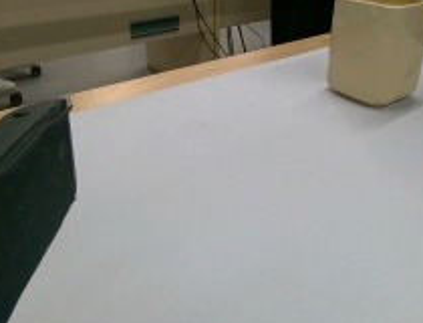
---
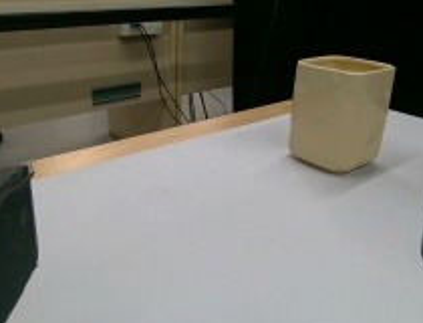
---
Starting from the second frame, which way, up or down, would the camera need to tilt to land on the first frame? Down.
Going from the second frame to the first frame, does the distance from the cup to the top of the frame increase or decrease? Decrease.
